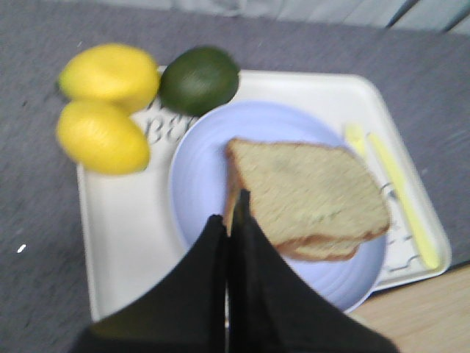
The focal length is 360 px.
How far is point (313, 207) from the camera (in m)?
0.30
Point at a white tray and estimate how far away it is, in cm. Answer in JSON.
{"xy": [133, 245], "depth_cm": 30.5}
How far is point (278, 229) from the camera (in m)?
0.28
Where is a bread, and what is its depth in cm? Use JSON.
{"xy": [319, 205], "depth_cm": 30.7}
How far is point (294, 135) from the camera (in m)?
0.41
